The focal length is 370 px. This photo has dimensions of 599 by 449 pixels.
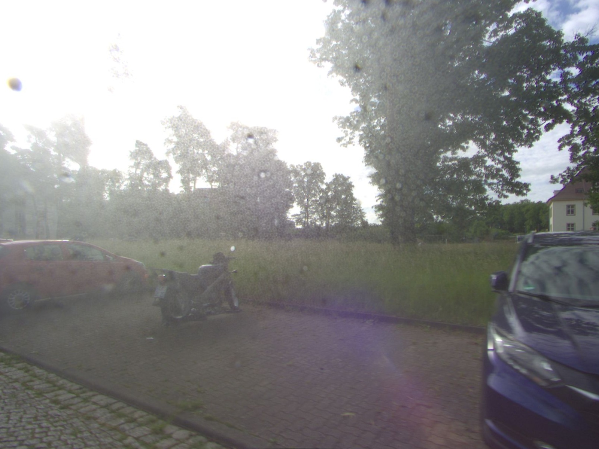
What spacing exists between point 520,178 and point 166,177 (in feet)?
224

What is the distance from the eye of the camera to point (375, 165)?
29.0 m

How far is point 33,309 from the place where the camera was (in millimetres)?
7873

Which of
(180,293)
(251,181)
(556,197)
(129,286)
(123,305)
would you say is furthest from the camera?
(556,197)

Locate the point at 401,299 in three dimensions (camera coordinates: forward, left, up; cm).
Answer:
(716, -197, -141)

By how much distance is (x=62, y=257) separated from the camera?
828 centimetres

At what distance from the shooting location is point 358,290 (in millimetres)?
7835

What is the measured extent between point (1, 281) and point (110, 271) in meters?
2.27

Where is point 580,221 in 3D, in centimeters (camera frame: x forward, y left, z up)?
(7680, -5783, 57)

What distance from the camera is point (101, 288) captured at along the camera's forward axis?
8951 mm

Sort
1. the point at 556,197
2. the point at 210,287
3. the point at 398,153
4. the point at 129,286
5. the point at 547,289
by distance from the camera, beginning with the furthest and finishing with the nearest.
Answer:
the point at 556,197, the point at 398,153, the point at 129,286, the point at 210,287, the point at 547,289

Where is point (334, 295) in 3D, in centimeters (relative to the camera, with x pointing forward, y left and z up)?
(776, -74, -144)

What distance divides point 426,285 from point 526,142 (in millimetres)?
24599

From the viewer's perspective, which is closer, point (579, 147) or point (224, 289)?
point (224, 289)

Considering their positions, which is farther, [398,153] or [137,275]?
[398,153]

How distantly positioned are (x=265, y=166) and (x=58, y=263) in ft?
183

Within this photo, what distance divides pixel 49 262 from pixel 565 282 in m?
9.27

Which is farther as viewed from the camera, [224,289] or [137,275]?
[137,275]

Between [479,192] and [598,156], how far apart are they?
21.1m

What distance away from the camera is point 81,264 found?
337 inches

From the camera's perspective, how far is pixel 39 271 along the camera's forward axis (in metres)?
7.81

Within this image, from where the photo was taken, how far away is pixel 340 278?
810 cm

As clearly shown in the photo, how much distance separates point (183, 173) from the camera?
58.7 metres
